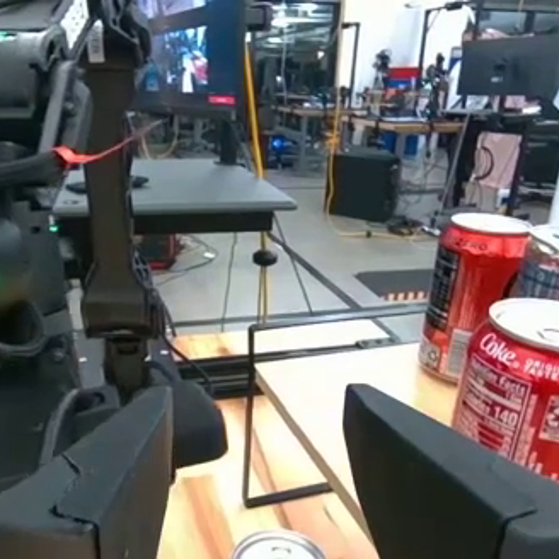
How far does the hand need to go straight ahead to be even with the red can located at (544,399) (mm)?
Close to 98 millimeters.

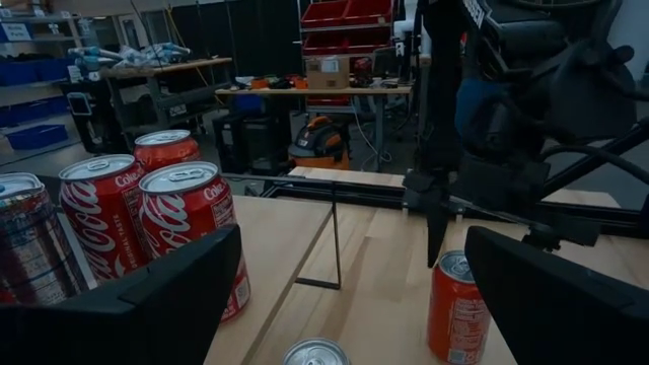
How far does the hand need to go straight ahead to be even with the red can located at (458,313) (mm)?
Close to 178 millimeters.

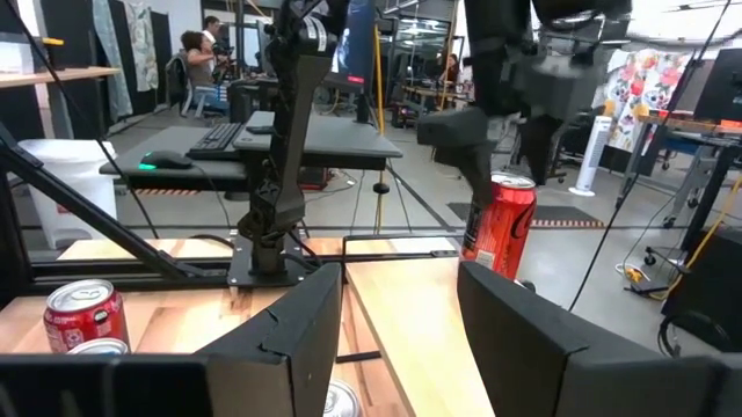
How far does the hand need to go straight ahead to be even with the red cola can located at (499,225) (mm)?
Close to 259 millimeters.

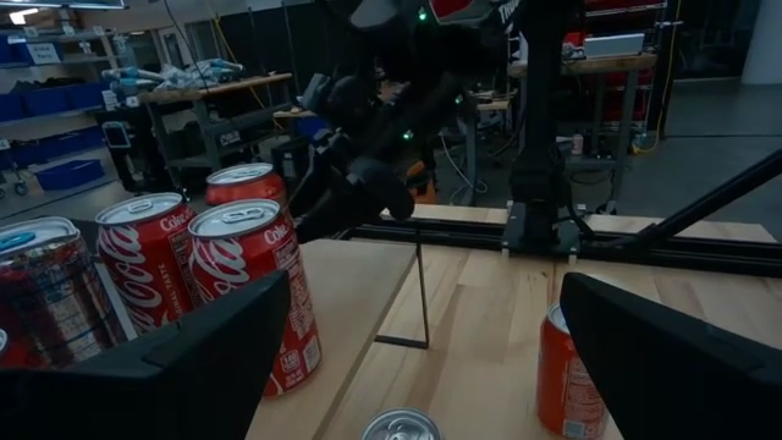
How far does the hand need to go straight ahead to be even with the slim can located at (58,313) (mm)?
Close to 89 millimeters.

